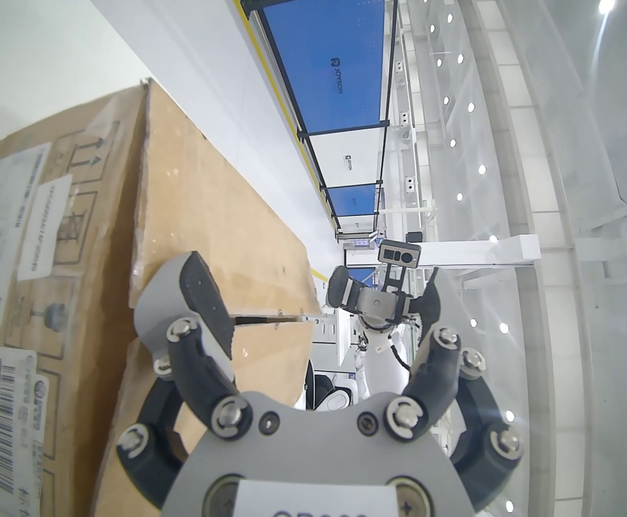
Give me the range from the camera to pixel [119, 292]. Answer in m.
Along the camera's viewing axis, pixel [119, 292] is 0.097 meters out.
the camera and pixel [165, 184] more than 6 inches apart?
nope
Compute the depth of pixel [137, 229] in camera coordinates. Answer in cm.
Pixel [137, 229] is at a depth of 9.2 centimeters.
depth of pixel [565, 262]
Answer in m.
From the viewpoint of this photo, pixel [565, 262] is 3.844 meters away.
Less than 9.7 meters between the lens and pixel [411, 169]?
yep
